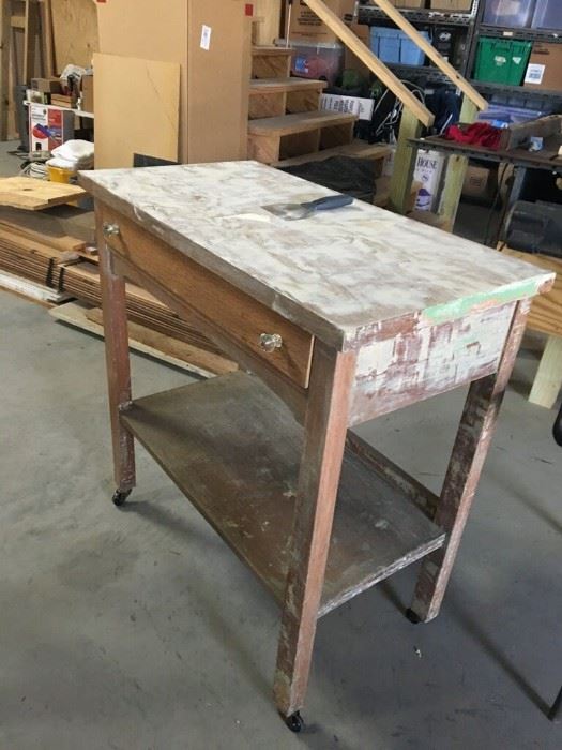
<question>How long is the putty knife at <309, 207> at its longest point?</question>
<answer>0.23m</answer>
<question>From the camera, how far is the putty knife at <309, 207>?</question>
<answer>2.66m</answer>
